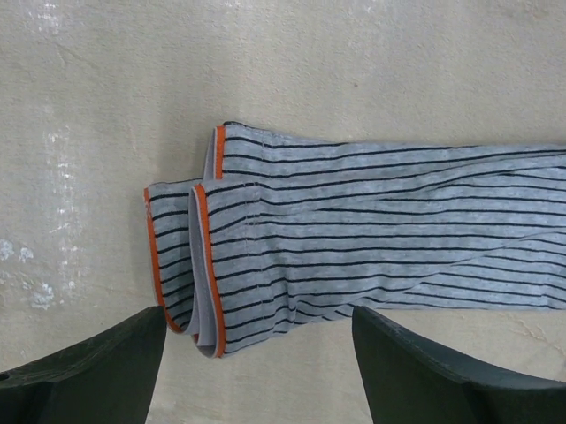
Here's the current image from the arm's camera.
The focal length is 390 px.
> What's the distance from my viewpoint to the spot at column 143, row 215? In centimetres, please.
17
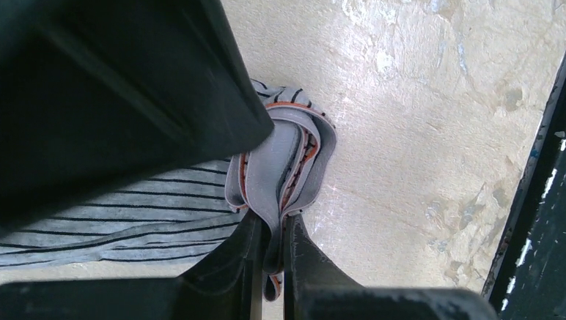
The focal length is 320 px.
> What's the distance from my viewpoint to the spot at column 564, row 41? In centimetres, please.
17
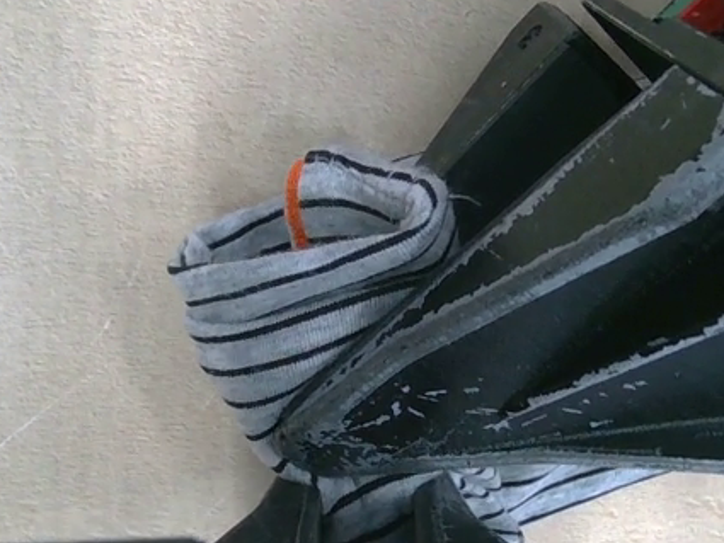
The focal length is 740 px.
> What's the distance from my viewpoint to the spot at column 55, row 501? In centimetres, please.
15
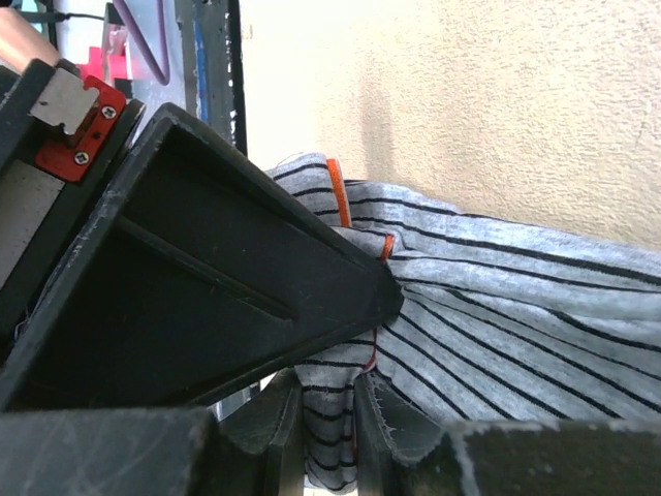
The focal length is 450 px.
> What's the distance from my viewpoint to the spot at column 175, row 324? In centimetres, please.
10
